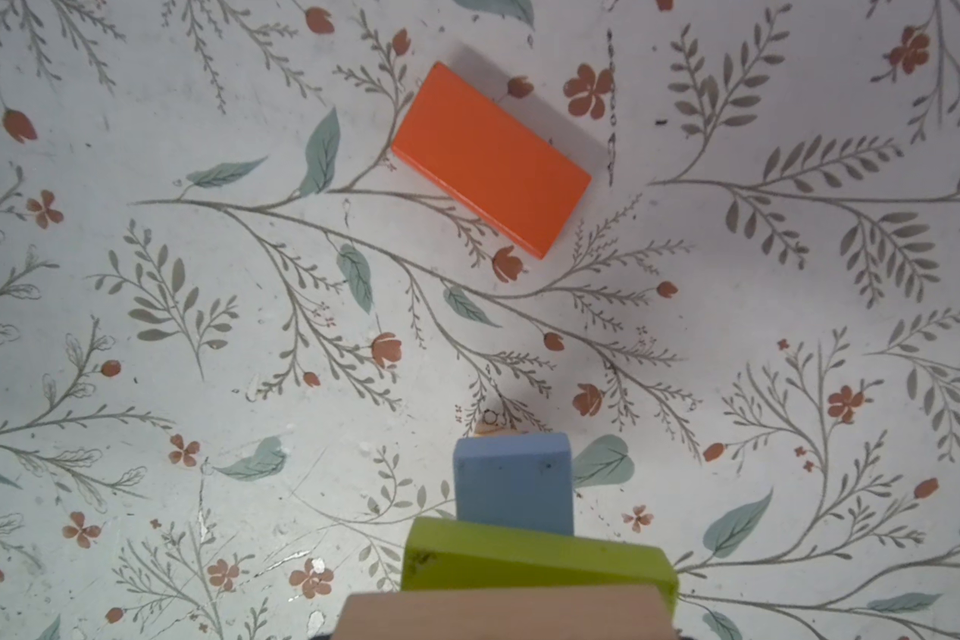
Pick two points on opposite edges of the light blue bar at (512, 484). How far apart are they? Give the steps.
Actual size: about 2.8 cm
Edges: (455, 484), (573, 484)
Size in the image = 573 - 455 = 118 px
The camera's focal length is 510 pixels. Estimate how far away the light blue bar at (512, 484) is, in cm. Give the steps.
Depth = focal length * actual size / size in the image = 510 * 2.8 / 118 = 12.1 cm
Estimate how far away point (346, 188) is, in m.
0.179
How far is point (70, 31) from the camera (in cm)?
17.0
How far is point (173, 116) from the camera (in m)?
0.175
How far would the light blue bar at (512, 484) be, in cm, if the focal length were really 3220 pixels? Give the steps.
Depth = focal length * actual size / size in the image = 3220 * 2.8 / 118 = 76.4 cm
